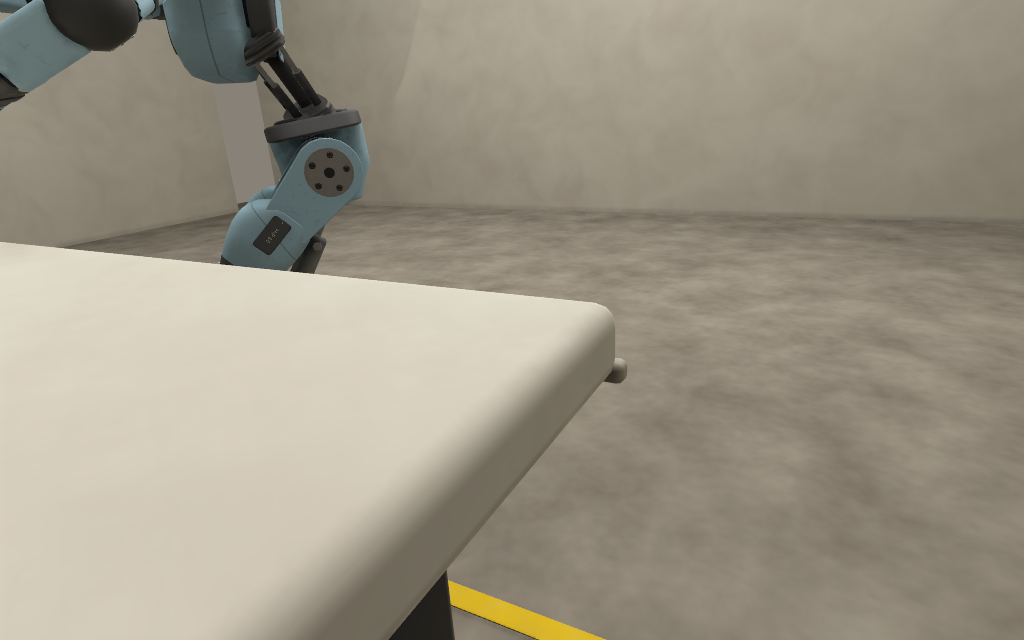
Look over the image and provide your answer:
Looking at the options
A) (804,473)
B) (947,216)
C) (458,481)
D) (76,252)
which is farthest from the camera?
(947,216)

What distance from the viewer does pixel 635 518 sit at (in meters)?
1.34

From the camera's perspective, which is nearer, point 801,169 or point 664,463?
point 664,463

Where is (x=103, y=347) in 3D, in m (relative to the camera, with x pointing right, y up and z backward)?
(-0.227, -0.015, -0.326)

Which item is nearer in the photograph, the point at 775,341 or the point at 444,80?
the point at 775,341

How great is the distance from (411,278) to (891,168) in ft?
11.16

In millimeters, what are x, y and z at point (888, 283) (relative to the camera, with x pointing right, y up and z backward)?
(1820, 176, -2841)

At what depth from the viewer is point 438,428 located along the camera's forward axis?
0.22m

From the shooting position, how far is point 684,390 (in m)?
1.92

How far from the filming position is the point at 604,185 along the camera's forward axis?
16.744ft

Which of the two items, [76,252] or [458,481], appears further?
[76,252]

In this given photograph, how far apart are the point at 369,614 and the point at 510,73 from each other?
18.009 feet

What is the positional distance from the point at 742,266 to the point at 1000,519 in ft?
7.03

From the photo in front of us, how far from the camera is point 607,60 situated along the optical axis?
4756 millimetres

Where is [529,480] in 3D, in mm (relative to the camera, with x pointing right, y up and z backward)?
(45, -410, -1499)

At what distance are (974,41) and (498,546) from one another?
440.6 cm

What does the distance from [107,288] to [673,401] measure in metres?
1.65

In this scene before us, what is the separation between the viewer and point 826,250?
11.469 ft

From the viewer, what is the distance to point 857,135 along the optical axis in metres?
4.13

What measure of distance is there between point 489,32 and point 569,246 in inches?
94.54

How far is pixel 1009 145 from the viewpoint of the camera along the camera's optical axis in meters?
3.77

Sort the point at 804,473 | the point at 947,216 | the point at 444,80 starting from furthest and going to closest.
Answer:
the point at 444,80, the point at 947,216, the point at 804,473

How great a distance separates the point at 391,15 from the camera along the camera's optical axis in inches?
218.03
